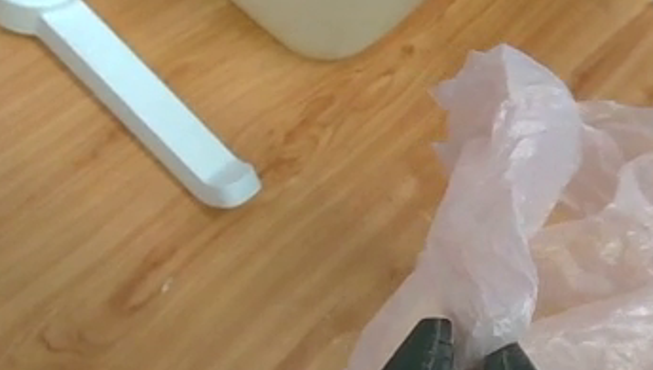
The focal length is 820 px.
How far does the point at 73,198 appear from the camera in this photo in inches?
19.88

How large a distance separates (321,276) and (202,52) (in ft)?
0.561

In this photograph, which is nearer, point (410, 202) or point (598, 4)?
point (410, 202)

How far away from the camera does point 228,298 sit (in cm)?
50.4

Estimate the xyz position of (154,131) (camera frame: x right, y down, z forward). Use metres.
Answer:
(-0.099, -0.031, 0.515)

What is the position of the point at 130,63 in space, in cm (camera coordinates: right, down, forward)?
(-11.6, -7.3, 52.9)

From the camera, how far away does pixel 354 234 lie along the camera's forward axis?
0.547 metres

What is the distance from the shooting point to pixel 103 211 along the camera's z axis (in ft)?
1.662

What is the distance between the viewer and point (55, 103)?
52.7 cm

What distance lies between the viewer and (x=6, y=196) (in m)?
0.494

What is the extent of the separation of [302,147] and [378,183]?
0.186ft

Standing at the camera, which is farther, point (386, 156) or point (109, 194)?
point (386, 156)

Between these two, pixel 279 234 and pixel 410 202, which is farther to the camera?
pixel 410 202

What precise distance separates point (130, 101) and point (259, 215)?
0.102 m

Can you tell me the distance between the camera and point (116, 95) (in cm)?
52.0

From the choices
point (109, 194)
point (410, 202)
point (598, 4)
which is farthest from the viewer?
point (598, 4)

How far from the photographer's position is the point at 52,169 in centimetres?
50.9

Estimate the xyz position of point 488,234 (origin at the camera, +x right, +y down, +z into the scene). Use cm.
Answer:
(2.9, 0.9, 14.5)

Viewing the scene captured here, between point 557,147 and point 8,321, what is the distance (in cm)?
37.9

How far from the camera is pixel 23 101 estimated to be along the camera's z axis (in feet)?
1.714

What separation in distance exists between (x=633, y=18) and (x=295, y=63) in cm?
33.6

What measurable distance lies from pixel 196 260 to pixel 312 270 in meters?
0.071

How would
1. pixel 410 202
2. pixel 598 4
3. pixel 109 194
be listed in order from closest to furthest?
pixel 109 194 → pixel 410 202 → pixel 598 4
